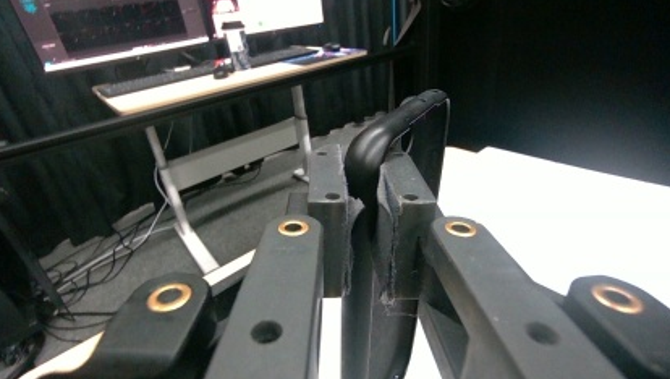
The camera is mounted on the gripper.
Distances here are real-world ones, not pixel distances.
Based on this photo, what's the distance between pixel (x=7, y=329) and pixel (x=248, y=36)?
1433 millimeters
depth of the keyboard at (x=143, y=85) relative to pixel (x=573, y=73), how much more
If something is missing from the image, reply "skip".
172 millimeters
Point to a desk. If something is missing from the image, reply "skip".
(x=227, y=83)
